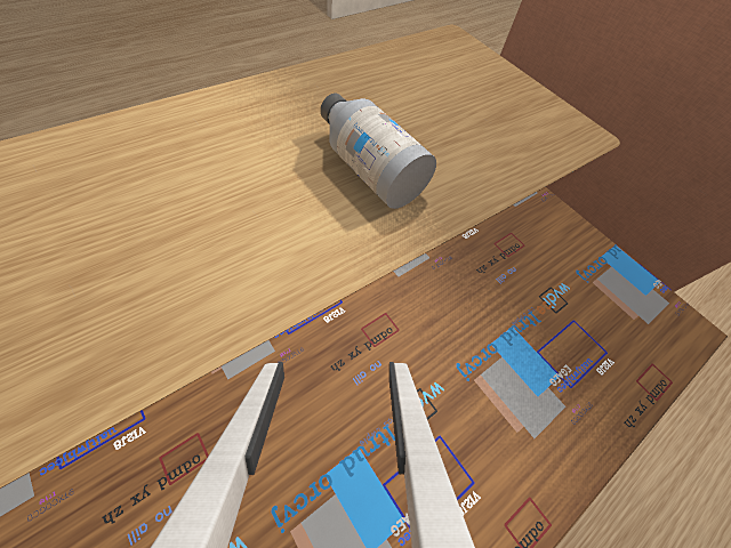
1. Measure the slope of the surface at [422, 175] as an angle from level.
~90 deg
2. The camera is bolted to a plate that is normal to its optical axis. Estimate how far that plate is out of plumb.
~59 deg
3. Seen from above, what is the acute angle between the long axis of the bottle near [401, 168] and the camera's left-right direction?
~53 deg
